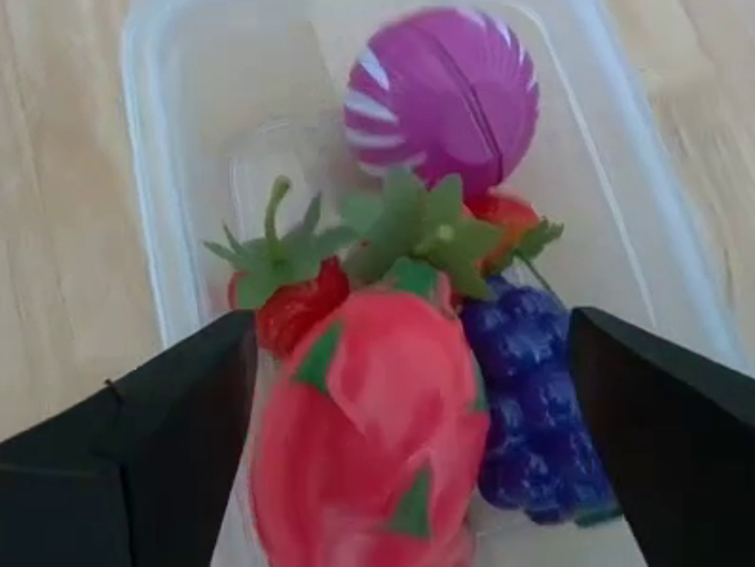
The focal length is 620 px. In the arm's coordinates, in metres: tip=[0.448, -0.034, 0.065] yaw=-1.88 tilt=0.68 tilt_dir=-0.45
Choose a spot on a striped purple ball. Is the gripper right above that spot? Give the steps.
Striped purple ball: pixel (442, 93)
Spot straight below the gripper: (397, 342)
Error right in the image ≈ 0.016 m
Error up in the image ≈ 0.063 m
Image right, in the arm's axes = (cos(yaw), sin(yaw)) = (cos(-1.88), sin(-1.88)) = (-0.304, -0.953)
Image up, in the arm's axes = (-sin(yaw), cos(yaw)) = (0.953, -0.304)
Move = error right × image right + error up × image up = 0.016 × (-0.304, -0.953) + 0.063 × (0.953, -0.304) = (0.055, -0.034) m
Target = tip + move = (0.448, -0.034) + (0.055, -0.034) = (0.503, -0.068) m
Length of the move = √(0.055² + (-0.034)²) = 0.065 m
Lined up (within 0.02 m)? 0.065 ≥ 0.02, so no
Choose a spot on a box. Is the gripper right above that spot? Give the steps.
Box: pixel (164, 65)
Spot straight below the gripper: (397, 342)
Error right in the image ≈ -0.062 m
Error up in the image ≈ 0.093 m
Image right, in the arm's axes = (cos(yaw), sin(yaw)) = (cos(-1.88), sin(-1.88)) = (-0.304, -0.953)
Image up, in the arm's axes = (-sin(yaw), cos(yaw)) = (0.953, -0.304)
Move = error right × image right + error up × image up = -0.062 × (-0.304, -0.953) + 0.093 × (0.953, -0.304) = (0.107, 0.031) m
Target = tip + move = (0.448, -0.034) + (0.107, 0.031) = (0.555, -0.003) m
Length of the move = √(0.107² + 0.031²) = 0.111 m
Lined up (within 0.02 m)? 0.111 ≥ 0.02, so no
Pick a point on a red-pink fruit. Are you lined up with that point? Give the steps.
Red-pink fruit: pixel (368, 425)
Spot straight below the gripper: (397, 342)
Error right in the image ≈ -0.006 m
Error up in the image ≈ -0.015 m
Image right, in the arm's axes = (cos(yaw), sin(yaw)) = (cos(-1.88), sin(-1.88)) = (-0.304, -0.953)
Image up, in the arm's axes = (-sin(yaw), cos(yaw)) = (0.953, -0.304)
Move = error right × image right + error up × image up = -0.006 × (-0.304, -0.953) + (-0.015) × (0.953, -0.304) = (-0.012, 0.010) m
Target = tip + move = (0.448, -0.034) + (-0.012, 0.010) = (0.436, -0.024) m
Length of the move = √((-0.012)² + 0.010²) = 0.016 m
Lined up (within 0.02 m)? 0.016 < 0.02, so yes
